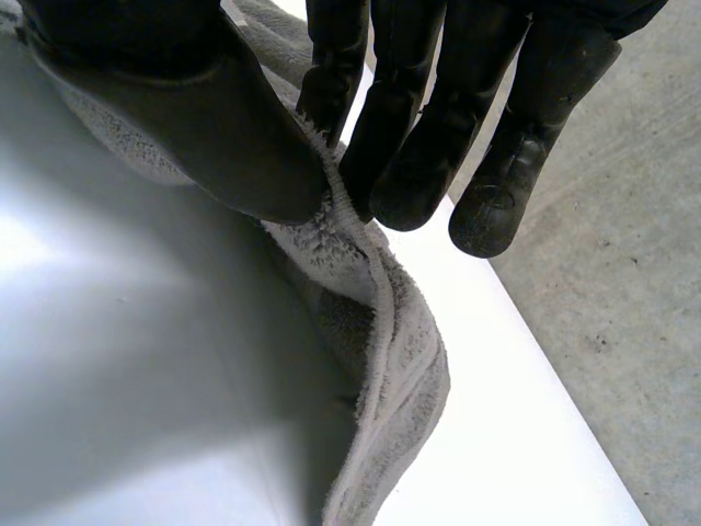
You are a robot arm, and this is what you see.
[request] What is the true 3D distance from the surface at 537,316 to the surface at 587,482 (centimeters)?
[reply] Around 23 cm, point to point.
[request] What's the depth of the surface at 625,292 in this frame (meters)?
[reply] About 0.57 m from the camera.
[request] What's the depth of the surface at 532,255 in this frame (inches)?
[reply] Roughly 25 in.
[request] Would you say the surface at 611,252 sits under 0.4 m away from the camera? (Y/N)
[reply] N
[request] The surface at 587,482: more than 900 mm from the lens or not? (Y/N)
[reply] N
